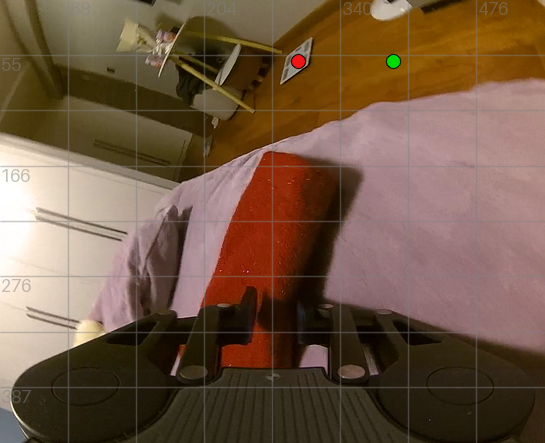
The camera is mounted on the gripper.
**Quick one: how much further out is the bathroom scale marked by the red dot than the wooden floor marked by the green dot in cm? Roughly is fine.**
roughly 57 cm

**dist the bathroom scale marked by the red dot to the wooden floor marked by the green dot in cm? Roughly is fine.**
roughly 73 cm

